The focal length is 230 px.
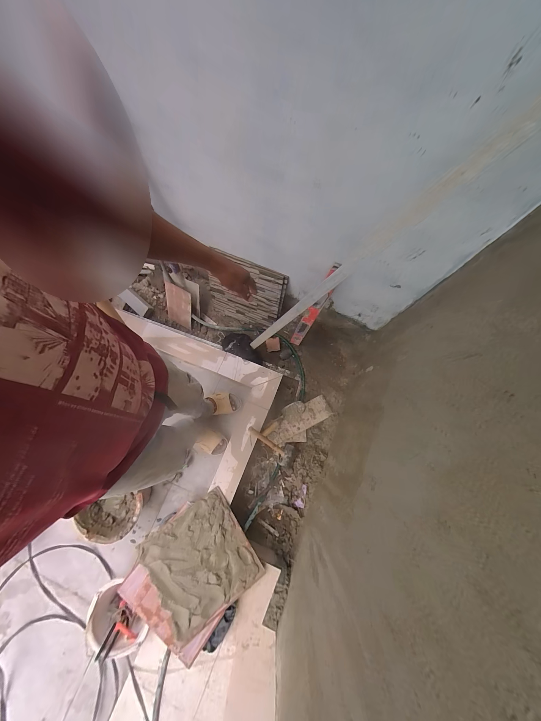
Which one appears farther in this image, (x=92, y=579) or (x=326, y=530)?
(x=92, y=579)

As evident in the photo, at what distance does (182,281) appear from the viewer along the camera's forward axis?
1181mm

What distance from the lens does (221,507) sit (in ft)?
3.302

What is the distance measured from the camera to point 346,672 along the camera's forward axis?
466 millimetres

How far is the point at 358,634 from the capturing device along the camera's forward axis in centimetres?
47.9

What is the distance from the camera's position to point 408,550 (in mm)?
438

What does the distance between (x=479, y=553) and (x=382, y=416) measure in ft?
1.470

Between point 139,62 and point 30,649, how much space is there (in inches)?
81.56

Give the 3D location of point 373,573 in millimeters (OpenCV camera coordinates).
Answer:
(225, 466, 506)

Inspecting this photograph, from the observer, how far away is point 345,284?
93.1cm

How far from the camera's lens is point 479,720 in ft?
0.828

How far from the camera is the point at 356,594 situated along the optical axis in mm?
529

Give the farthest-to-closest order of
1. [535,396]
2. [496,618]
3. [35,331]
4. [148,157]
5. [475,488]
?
1. [148,157]
2. [475,488]
3. [535,396]
4. [496,618]
5. [35,331]

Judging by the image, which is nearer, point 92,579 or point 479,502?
point 479,502

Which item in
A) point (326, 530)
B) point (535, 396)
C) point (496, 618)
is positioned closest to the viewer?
point (496, 618)

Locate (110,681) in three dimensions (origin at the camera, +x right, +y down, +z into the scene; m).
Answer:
(-0.642, 1.287, 0.928)

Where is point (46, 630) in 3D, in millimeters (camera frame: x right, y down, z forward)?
(-976, 1179, 1011)

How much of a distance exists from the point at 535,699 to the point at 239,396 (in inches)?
41.43

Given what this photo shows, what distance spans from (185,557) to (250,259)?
125.8cm

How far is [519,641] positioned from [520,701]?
46 mm

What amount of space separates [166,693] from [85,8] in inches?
81.01

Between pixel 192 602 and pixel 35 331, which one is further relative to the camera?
pixel 192 602

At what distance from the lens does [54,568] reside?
3.429 feet
